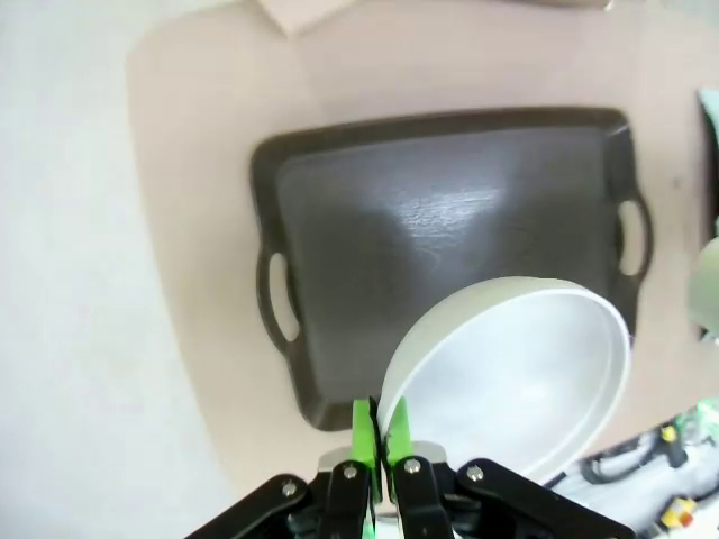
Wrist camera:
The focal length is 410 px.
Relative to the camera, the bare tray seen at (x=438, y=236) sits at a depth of 39.6cm.
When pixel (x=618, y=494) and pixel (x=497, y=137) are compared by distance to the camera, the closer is pixel (x=497, y=137).
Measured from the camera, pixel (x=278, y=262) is 37.5cm away.
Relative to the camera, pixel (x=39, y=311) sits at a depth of 34.4cm.
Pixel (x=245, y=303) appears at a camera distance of 37.9cm.
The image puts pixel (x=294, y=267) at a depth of 37.9cm.
